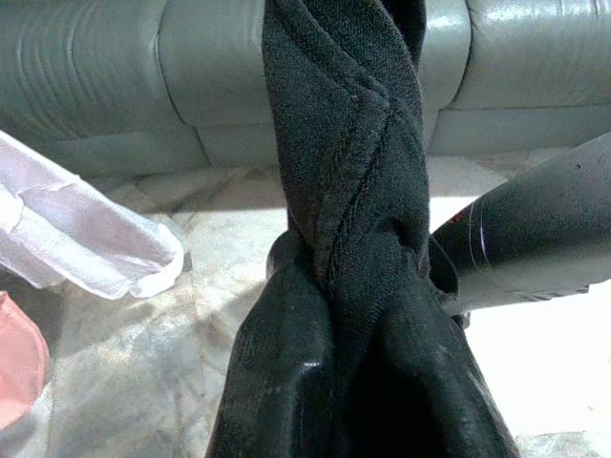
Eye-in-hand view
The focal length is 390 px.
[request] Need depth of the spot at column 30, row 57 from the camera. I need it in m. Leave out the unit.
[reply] 0.673
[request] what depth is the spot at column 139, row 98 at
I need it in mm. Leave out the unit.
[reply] 712
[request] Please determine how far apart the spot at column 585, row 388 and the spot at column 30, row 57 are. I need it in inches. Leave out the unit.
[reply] 45.6
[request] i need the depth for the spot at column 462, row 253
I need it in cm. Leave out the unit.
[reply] 29.6
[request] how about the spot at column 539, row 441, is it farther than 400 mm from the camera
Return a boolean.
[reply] true
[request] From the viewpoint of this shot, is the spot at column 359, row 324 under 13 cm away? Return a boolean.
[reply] true
